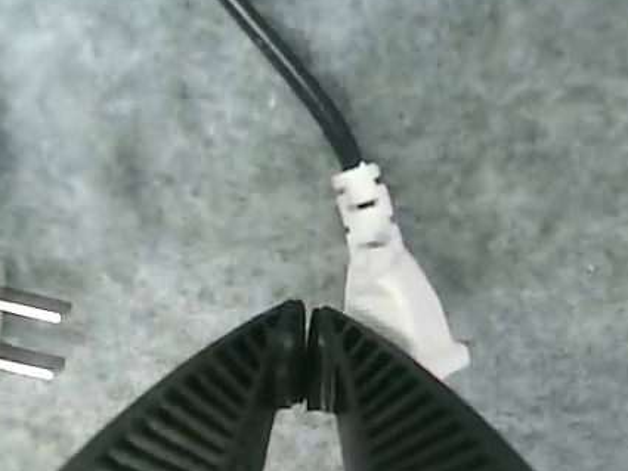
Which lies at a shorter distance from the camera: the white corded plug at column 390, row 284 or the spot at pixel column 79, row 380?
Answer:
the white corded plug at column 390, row 284
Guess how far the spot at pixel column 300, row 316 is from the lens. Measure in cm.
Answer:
roughly 12.4 centimeters
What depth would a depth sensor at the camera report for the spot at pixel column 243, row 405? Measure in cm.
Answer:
roughly 10.2 centimeters
